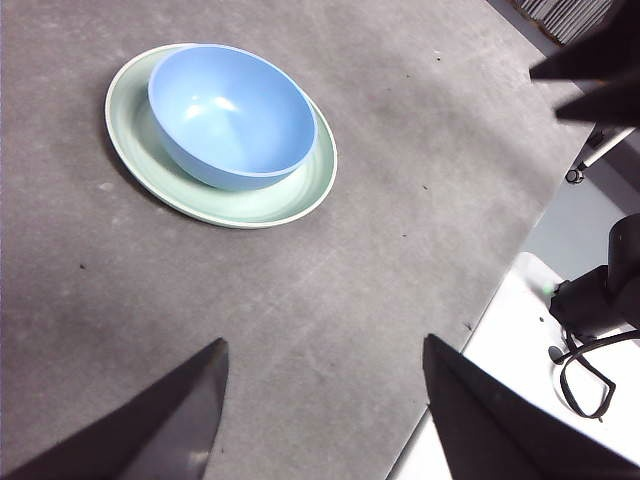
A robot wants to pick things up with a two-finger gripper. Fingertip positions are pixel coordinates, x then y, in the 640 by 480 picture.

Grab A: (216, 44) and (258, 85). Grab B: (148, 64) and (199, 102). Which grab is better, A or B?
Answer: B

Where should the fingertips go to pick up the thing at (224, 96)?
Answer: [[250, 137], [314, 164]]

